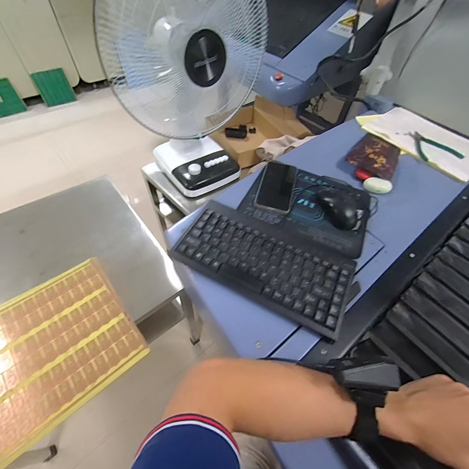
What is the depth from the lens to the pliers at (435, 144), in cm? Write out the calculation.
Edges: (408, 132), (463, 158)
Actual size parallel to the image plane: about 17.4 cm
Apparent size = sqrt((463 - 408)^2 + (158 - 132)^2) = 61 px
Focal length: about 240 px
Distance from the camera = focal length * actual size / apparent size = 240 * 17.4 / 61 = 68.5 cm
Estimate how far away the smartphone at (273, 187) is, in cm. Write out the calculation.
Edges: (284, 163), (270, 210)
Actual size parallel to the image plane: about 10.9 cm
Apparent size = sqrt((284 - 270)^2 + (210 - 163)^2) = 49 px
Distance from the camera = focal length * actual size / apparent size = 240 * 10.9 / 49 = 53.4 cm
